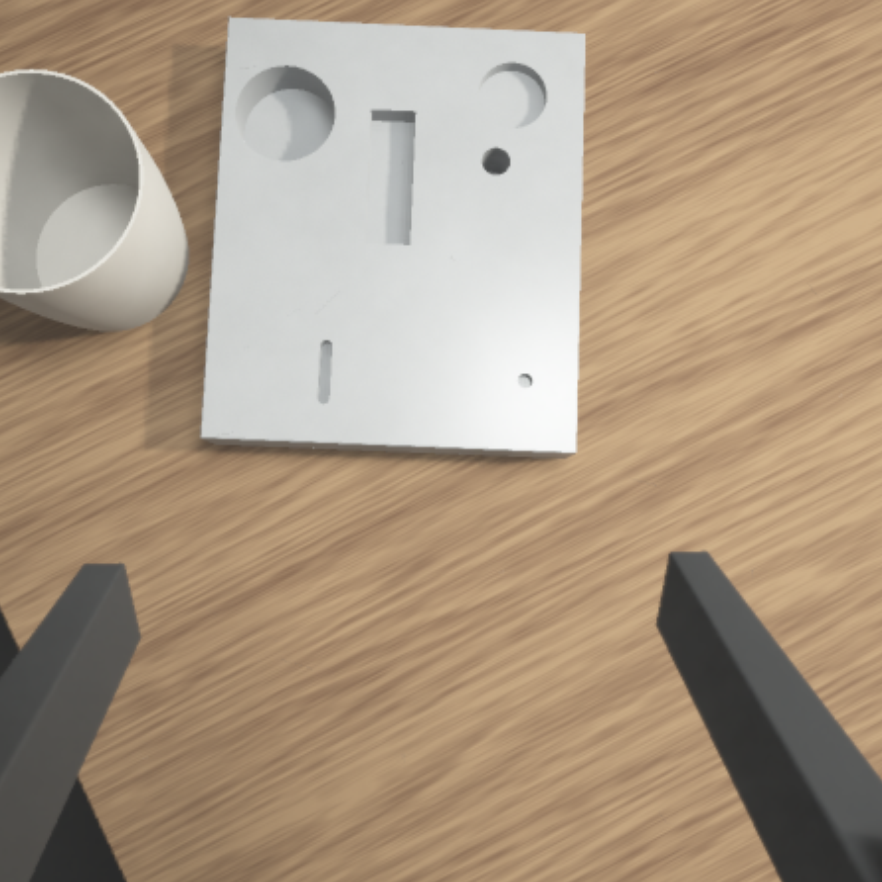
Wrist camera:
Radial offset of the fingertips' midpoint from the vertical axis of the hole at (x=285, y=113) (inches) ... 8.9 inches
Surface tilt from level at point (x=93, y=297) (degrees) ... 88°
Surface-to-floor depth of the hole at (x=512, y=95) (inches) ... 0.3 inches
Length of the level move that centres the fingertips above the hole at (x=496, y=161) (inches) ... 7.8 inches
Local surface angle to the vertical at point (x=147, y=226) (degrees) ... 1°
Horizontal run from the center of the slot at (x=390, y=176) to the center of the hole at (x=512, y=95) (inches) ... 2.9 inches
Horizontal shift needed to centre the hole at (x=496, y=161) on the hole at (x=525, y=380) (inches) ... 4.4 inches
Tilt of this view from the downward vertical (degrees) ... 7°
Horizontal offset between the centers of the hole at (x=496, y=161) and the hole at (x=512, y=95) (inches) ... 1.4 inches
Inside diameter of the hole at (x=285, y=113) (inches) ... 2.0 inches
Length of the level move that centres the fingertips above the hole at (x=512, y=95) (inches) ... 9.2 inches
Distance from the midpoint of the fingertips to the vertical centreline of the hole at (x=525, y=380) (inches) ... 3.9 inches
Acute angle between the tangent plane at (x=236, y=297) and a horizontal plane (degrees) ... 0°
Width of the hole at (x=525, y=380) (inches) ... 0.3 inches
